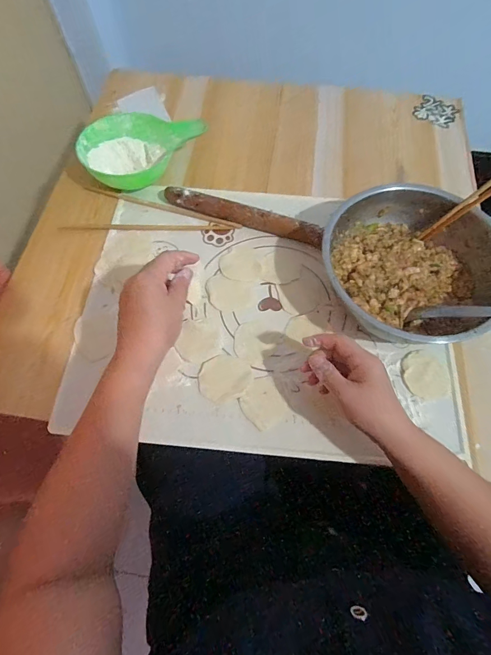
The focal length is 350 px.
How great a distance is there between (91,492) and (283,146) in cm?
59.9

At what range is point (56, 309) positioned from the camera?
0.492 metres

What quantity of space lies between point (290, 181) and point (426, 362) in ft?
1.185

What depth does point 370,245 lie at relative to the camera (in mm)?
505

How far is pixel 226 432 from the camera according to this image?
0.424 m

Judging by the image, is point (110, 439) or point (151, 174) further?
point (151, 174)

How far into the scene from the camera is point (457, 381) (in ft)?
1.480

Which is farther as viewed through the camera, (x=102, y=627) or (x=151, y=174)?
(x=151, y=174)

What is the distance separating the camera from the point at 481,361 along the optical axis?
1.518 ft

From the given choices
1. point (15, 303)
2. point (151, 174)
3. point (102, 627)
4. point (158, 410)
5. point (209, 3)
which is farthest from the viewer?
point (209, 3)

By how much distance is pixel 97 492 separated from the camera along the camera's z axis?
0.320m

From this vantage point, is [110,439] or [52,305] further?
[52,305]

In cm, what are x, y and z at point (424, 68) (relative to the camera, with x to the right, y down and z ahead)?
(36.4, -52.5, 71.4)

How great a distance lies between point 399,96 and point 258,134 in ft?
0.993

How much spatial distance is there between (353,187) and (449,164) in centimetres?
20.1

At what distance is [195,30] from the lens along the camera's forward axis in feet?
3.107

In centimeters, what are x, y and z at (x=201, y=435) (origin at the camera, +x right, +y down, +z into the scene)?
(-5.3, 13.0, 42.3)

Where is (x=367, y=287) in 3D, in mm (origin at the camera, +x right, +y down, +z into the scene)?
(168, -55, 483)

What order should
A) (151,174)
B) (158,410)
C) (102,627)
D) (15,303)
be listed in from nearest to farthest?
(102,627)
(158,410)
(15,303)
(151,174)

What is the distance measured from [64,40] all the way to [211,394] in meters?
1.071

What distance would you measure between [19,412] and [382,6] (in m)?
0.982

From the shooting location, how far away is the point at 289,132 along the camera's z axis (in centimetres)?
63.8

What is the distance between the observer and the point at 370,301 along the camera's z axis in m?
0.477
